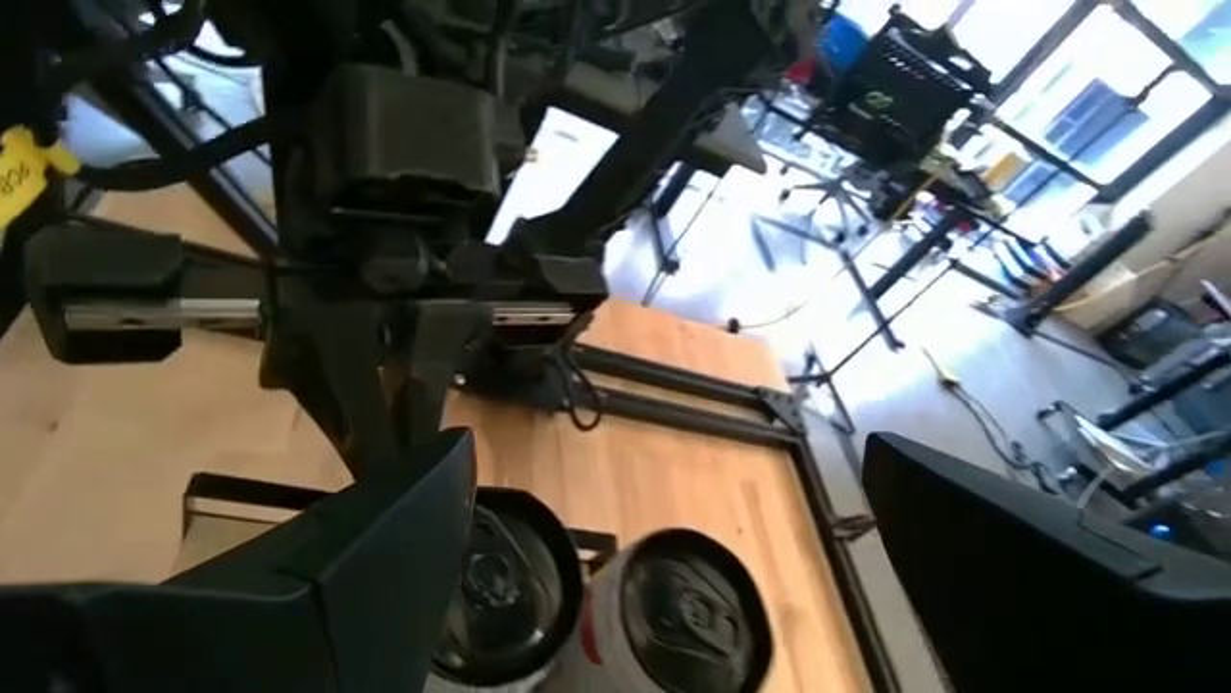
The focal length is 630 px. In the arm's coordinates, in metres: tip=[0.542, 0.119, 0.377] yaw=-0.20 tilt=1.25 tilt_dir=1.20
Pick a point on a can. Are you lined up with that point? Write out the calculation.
Can: pixel (674, 636)
Spot straight below the gripper: (509, 649)
Gap right in the picture ≈ 0.045 m
Gap up in the picture ≈ 0.008 m
Picture right, in the arm's axes = (cos(yaw), sin(yaw)) = (cos(-0.20), sin(-0.20)) = (0.980, -0.199)
Picture up, in the arm's axes = (-sin(yaw), cos(yaw)) = (0.199, 0.980)
Move = gap right × picture right + gap up × picture up = 0.045 × (0.980, -0.199) + 0.008 × (0.199, 0.980) = (0.046, -0.001) m
Goal = tip + move = (0.542, 0.119) + (0.046, -0.001) = (0.588, 0.118) m
Length of the move = √(0.046² + (-0.001)²) = 0.046 m
Lined up (within 0.02 m)? 0.046 ≥ 0.02, so no
